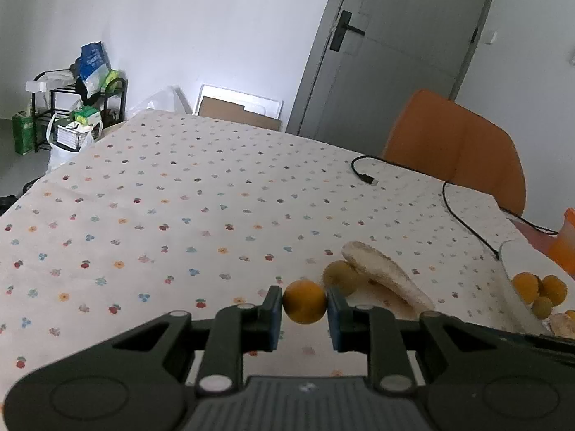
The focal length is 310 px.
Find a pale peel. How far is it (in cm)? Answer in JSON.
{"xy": [363, 257], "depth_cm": 22.8}
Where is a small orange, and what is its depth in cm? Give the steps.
Location: (304, 301)
Edge pixels: (305, 279), (305, 324)
Apparent span = 324 - 279 = 45 px
Actual span ≈ 2.1 cm
Distance from the camera = focal length · actual span / apparent span = 310 · 2.1 / 45 = 14.5 cm
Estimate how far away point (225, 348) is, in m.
0.07
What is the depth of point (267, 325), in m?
0.10
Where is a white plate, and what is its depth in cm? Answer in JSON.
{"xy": [519, 257], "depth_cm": 33.3}
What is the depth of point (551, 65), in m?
0.87
